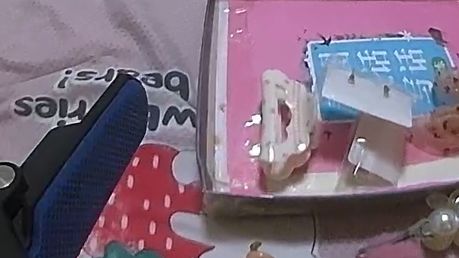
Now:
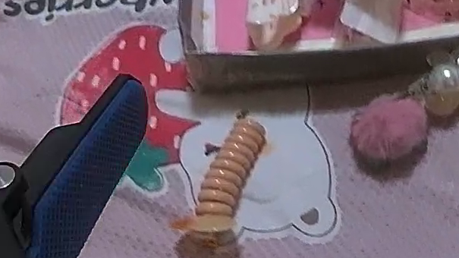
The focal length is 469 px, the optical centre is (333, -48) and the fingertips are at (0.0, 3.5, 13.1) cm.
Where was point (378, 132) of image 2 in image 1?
out of view
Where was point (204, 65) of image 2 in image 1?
[219, 201]
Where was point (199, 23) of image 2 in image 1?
[212, 149]
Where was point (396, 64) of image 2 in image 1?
[397, 202]
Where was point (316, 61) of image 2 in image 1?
[323, 201]
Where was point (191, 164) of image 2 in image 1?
out of view
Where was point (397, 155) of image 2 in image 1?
out of view
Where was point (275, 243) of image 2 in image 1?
out of view
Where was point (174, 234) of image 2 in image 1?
out of view
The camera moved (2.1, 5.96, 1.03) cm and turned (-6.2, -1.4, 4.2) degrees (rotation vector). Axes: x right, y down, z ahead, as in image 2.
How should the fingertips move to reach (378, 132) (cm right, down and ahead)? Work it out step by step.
In image 1: out of view, so can't triangulate
Depth ≈ 21.9 cm
Right of the camera ≈ 2.2 cm
Down from the camera ≈ 8.9 cm
Offset = (right, down, depth) - fingertips = (2.2, 8.9, 21.9) - (0.0, 3.5, 13.1) = (2.2, 5.4, 8.8) cm
Between the fingers? no
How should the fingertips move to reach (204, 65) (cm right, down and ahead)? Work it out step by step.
In image 1: (219, 201)
Lens distortion: too large to triangulate
Depth ≈ 24.2 cm
Right of the camera ≈ -7.0 cm
Down from the camera ≈ 6.1 cm
Offset = (right, down, depth) - fingertips = (-7.0, 6.1, 24.2) - (0.0, 3.5, 13.1) = (-7.0, 2.6, 11.1) cm
Between the fingers? no
